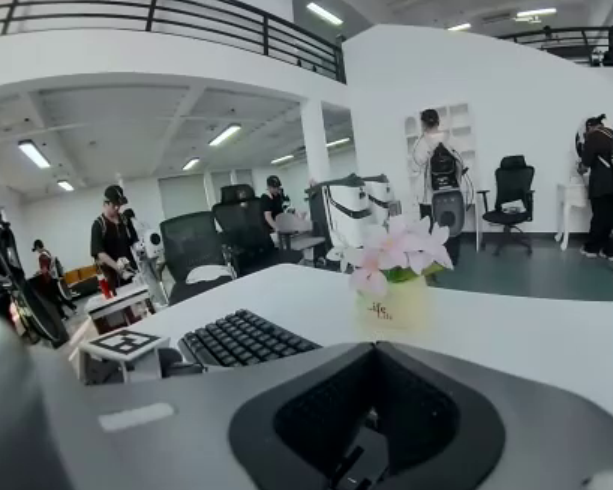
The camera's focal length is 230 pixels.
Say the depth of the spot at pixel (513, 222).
1.65 m

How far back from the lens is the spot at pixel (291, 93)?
2.67 m

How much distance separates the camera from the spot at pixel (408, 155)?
2.74 m

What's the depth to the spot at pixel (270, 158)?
5.62 m

